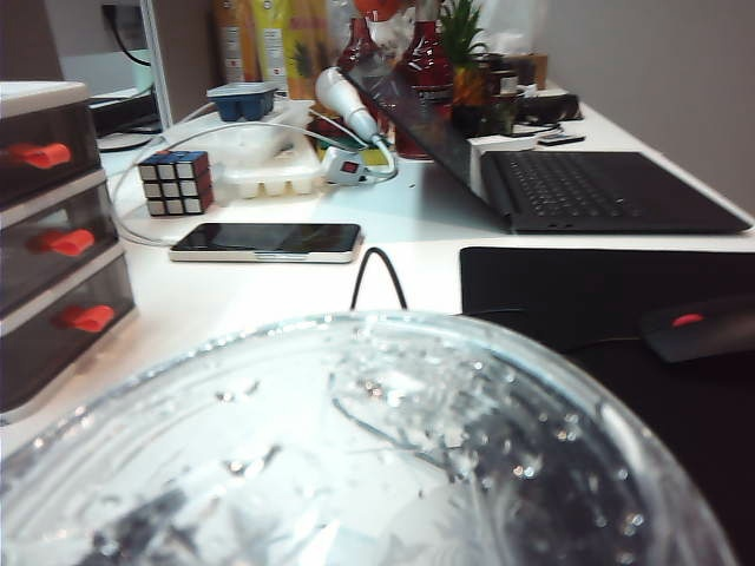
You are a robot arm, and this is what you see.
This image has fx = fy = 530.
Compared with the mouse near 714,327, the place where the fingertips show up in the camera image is lower.
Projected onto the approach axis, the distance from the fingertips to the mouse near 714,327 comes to 196 mm.
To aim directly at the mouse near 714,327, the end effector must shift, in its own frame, down.
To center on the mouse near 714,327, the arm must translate right.
